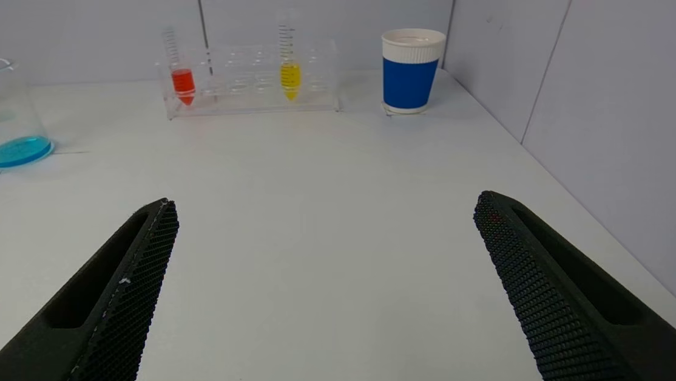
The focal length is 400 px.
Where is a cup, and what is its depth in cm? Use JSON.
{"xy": [412, 46], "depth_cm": 46.1}
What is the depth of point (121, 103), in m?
0.597
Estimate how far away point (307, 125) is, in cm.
50.6
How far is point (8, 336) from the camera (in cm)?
26.2
